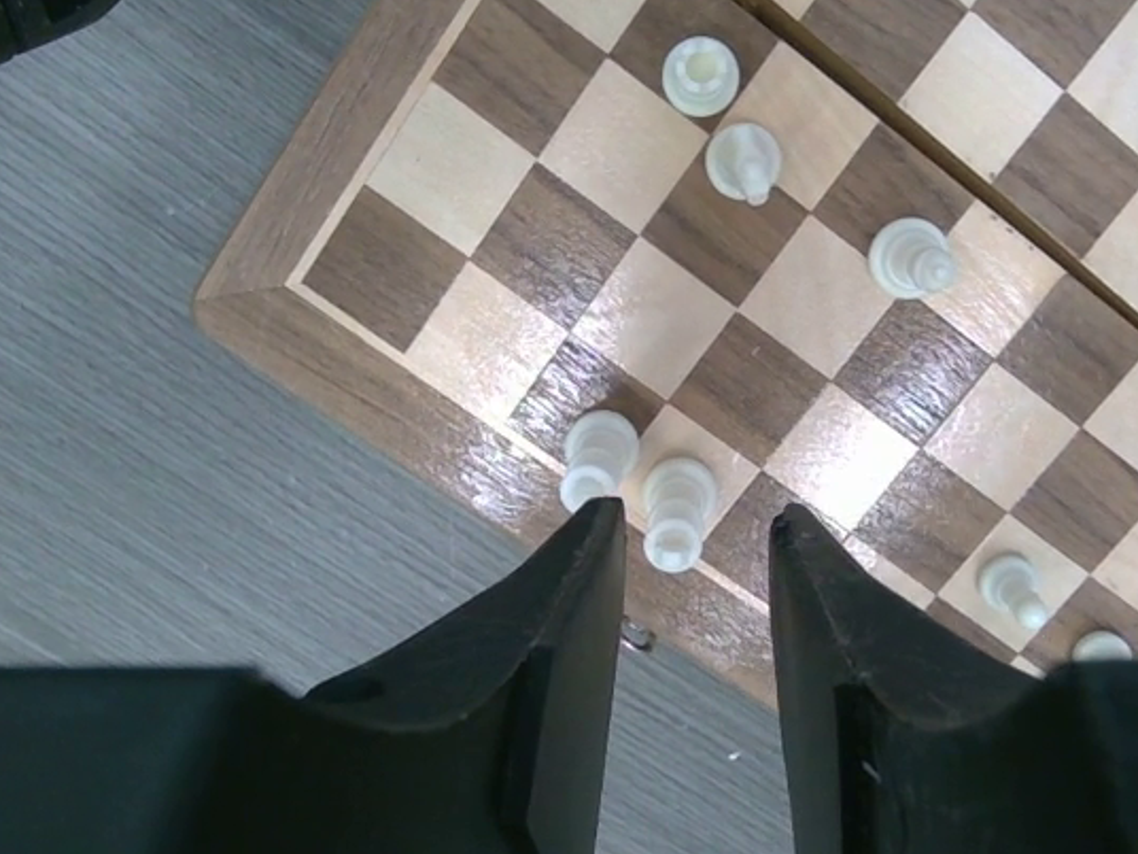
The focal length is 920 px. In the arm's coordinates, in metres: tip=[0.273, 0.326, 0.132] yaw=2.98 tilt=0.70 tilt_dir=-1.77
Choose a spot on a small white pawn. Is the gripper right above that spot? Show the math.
Small white pawn: pixel (678, 483)
Where the gripper would land: (685, 417)
Offset right in the image: about -0.002 m
Offset up in the image: about -0.015 m
Image right, in the arm's axes = (cos(yaw), sin(yaw)) = (cos(2.98), sin(2.98)) = (-0.987, 0.161)
Image up, in the arm's axes = (-sin(yaw), cos(yaw)) = (-0.161, -0.987)
Move = offset right * image right + offset up * image up = -0.002 * (-0.987, 0.161) + (-0.015) * (-0.161, -0.987) = (0.004, 0.014) m
Goal = tip + move = (0.273, 0.326) + (0.004, 0.014) = (0.277, 0.340) m
Length of the move = sqrt(0.004^2 + 0.014^2) = 0.015 m
Lined up (within 0.02 m)? 0.015 < 0.02, so yes
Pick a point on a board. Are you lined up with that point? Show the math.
Board: pixel (491, 270)
Where the gripper would land: (685, 417)
Offset right in the image: about -0.048 m
Offset up in the image: about 0.038 m
Image right, in the arm's axes = (cos(yaw), sin(yaw)) = (cos(2.98), sin(2.98)) = (-0.987, 0.161)
Image up, in the arm's axes = (-sin(yaw), cos(yaw)) = (-0.161, -0.987)
Move = offset right * image right + offset up * image up = -0.048 * (-0.987, 0.161) + 0.038 * (-0.161, -0.987) = (0.041, -0.045) m
Goal = tip + move = (0.273, 0.326) + (0.041, -0.045) = (0.314, 0.281) m
Length of the move = sqrt(0.041^2 + (-0.045)^2) = 0.061 m
Lined up (within 0.02 m)? 0.061 >= 0.02, so no
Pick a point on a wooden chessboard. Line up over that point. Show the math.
Wooden chessboard: pixel (1041, 45)
Where the gripper would land: (685, 417)
Offset right in the image: about 0.086 m
Offset up in the image: about 0.091 m
Image right, in the arm's axes = (cos(yaw), sin(yaw)) = (cos(2.98), sin(2.98)) = (-0.987, 0.161)
Image up, in the arm's axes = (-sin(yaw), cos(yaw)) = (-0.161, -0.987)
Move = offset right * image right + offset up * image up = 0.086 * (-0.987, 0.161) + 0.091 * (-0.161, -0.987) = (-0.100, -0.076) m
Goal = tip + move = (0.273, 0.326) + (-0.100, -0.076) = (0.173, 0.250) m
Length of the move = sqrt((-0.100)^2 + (-0.076)^2) = 0.126 m
Lined up already (within 0.02 m)? 0.126 >= 0.02, so no
